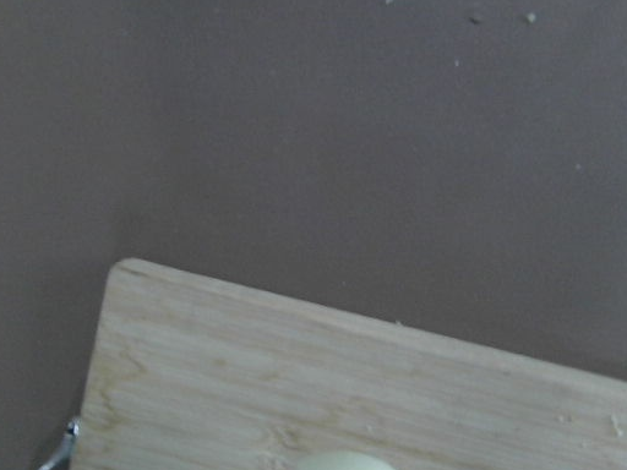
The camera is separated from the spot at pixel [174, 304] by 19.8 cm.
Along the camera's viewing axis, the spot at pixel [279, 230] is 21.4 cm out.
From the look of it, the spot at pixel [143, 358] is 20.0 cm from the camera.
The scene depth at the spot at pixel [376, 250] is 21.4 cm.
Along the camera's viewing axis, the spot at pixel [396, 402] is 20.1 cm out.
The segment joining the spot at pixel [376, 250] and the spot at pixel [529, 234] has a length of 5.7 cm.
From the lens, the spot at pixel [529, 234] is about 21.3 cm away.
The z-distance from the camera to the spot at pixel [315, 322] is 19.9 cm.
